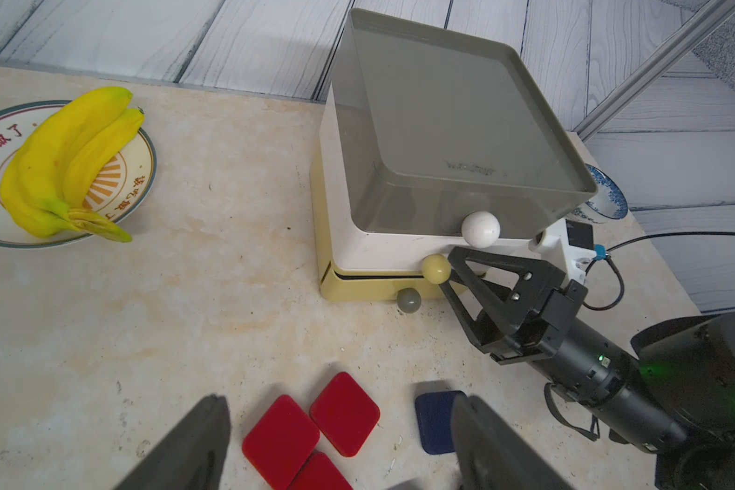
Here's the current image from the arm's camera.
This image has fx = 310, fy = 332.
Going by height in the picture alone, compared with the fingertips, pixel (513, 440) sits lower.
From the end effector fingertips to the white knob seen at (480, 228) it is 0.20 metres.
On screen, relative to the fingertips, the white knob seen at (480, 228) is higher.
